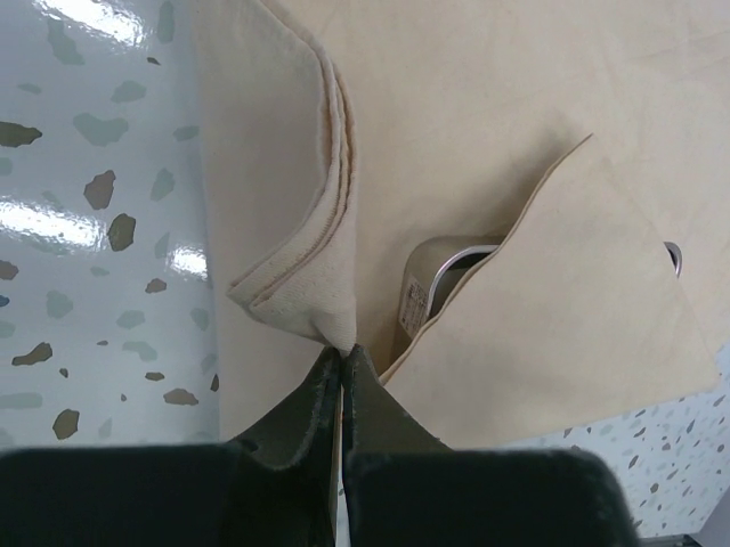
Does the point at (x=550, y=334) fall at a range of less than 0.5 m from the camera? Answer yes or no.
yes
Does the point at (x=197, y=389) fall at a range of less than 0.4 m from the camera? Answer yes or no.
yes
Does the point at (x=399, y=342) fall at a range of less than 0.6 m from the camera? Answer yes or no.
yes
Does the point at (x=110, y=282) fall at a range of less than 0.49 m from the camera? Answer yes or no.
yes
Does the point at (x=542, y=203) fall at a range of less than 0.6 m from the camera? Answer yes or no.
yes
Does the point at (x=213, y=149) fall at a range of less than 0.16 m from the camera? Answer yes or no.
no
